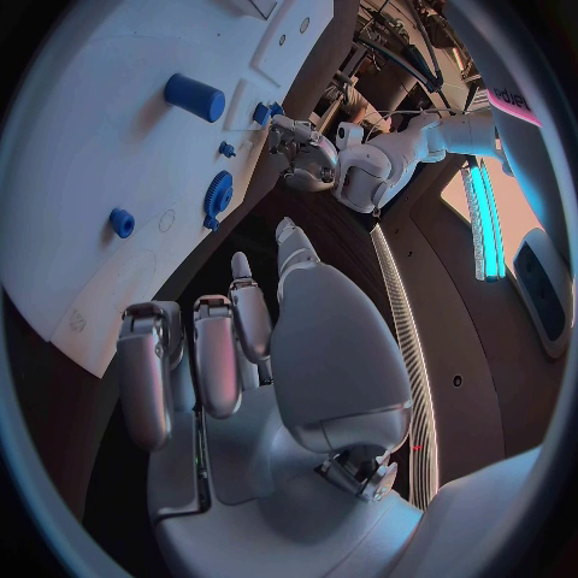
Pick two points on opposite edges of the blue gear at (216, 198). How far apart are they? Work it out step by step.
True span ≈ 7.6 cm
Opposite edges: (204, 226), (229, 172)
Span in pixels = √((229 - 204)² + (226 - 172)²) = 60 px
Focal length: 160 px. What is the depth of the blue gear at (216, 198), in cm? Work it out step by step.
Depth = focal length × true span / span in pixels = 160 × 7.6 / 60 = 20.3 cm
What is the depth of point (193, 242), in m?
0.230
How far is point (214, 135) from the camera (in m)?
0.139
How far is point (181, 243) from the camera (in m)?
0.194
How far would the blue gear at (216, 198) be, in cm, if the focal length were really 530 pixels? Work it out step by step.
Depth = focal length × true span / span in pixels = 530 × 7.6 / 60 = 67.1 cm
